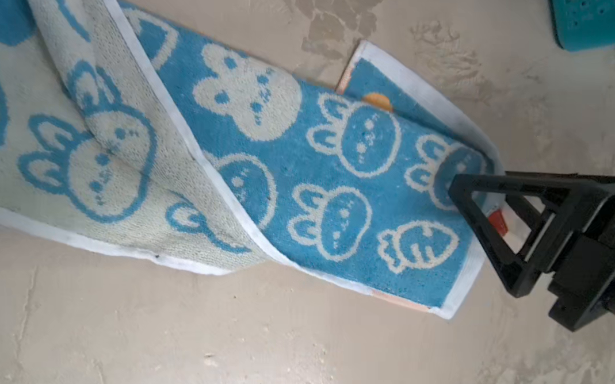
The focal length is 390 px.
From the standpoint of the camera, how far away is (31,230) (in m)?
0.190

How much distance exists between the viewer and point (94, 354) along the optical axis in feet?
0.652

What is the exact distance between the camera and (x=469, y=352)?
0.332m

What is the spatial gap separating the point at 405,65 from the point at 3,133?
27.8 cm

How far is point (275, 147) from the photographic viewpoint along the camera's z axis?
0.255 metres

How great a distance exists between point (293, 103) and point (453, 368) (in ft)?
0.783

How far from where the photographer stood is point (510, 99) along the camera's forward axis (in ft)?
1.253

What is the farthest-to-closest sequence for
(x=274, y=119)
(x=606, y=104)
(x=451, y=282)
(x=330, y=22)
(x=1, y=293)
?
(x=606, y=104), (x=451, y=282), (x=330, y=22), (x=274, y=119), (x=1, y=293)

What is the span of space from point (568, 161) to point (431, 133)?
201 millimetres

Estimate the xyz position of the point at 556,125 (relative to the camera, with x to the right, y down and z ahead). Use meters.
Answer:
(0.238, -0.057, 0.411)

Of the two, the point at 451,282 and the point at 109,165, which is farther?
the point at 451,282

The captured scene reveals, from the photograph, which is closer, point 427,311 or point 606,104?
point 427,311

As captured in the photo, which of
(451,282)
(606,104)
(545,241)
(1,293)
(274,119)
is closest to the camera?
(1,293)

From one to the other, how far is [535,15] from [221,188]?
0.352 meters

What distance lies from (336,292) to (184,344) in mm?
111

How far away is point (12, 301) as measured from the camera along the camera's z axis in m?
0.184

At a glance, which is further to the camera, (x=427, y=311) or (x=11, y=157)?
(x=427, y=311)

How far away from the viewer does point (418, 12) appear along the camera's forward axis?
338mm

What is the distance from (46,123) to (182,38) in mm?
89

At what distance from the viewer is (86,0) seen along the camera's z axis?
216mm

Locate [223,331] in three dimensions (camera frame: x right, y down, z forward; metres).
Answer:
(-0.055, 0.083, 0.235)

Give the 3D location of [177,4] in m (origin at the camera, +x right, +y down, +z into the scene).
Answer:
(-0.082, -0.107, 0.244)

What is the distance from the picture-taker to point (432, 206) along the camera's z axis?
30.3 cm
